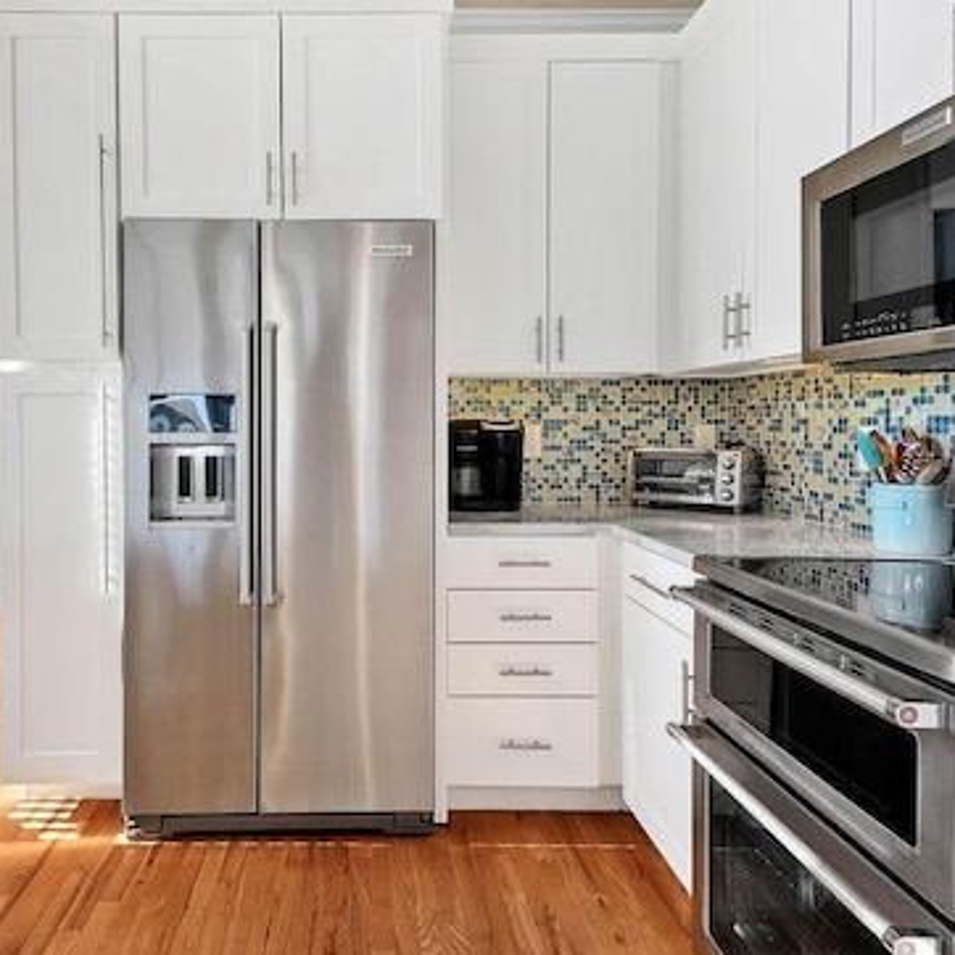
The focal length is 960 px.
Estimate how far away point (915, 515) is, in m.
2.029
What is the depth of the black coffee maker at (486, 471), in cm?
305.3
